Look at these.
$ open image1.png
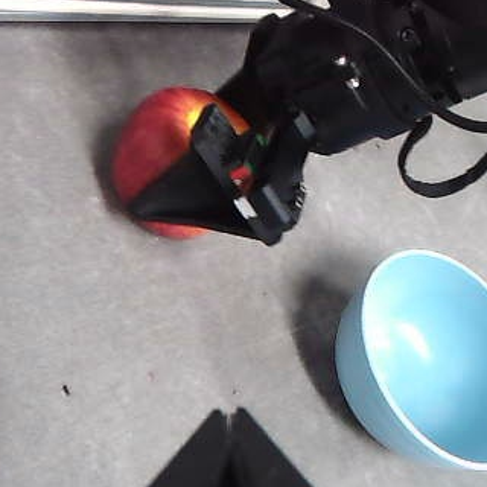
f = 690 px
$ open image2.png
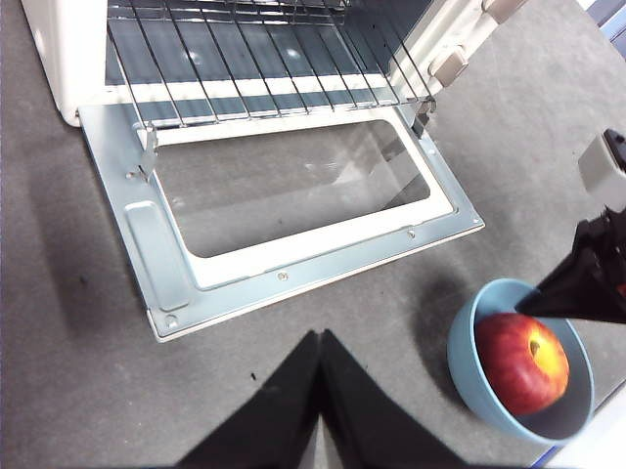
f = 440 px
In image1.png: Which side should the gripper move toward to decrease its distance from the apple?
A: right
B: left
B
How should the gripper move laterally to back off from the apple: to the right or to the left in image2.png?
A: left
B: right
A
